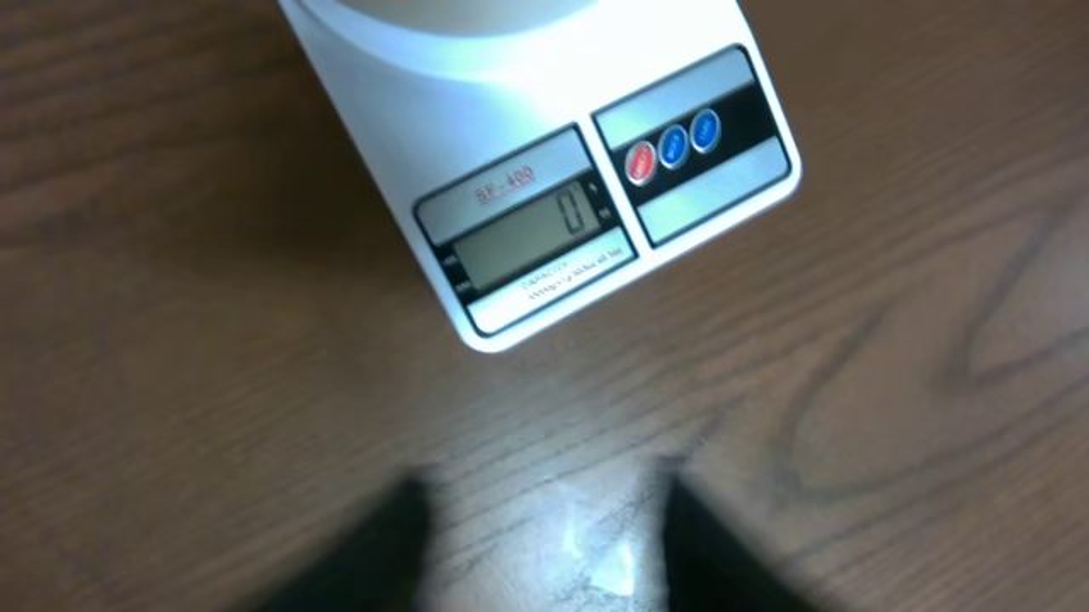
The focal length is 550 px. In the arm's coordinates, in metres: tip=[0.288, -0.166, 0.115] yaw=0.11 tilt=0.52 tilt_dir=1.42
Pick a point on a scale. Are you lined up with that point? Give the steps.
Scale: pixel (569, 128)
Going straight down, the gripper lands at: (499, 405)
Error right in the image ≈ 0.023 m
Error up in the image ≈ 0.104 m
Image right, in the arm's axes = (cos(yaw), sin(yaw)) = (cos(0.11), sin(0.11)) = (0.994, 0.110)
Image up, in the arm's axes = (-sin(yaw), cos(yaw)) = (-0.110, 0.994)
Move = error right × image right + error up × image up = 0.023 × (0.994, 0.110) + 0.104 × (-0.110, 0.994) = (0.011, 0.106) m
New position = tip + move = (0.288, -0.166) + (0.011, 0.106) = (0.299, -0.060) m
Length of the move = √(0.011² + 0.106²) = 0.107 m
Lined up (within 0.02 m)? 0.107 ≥ 0.02, so no
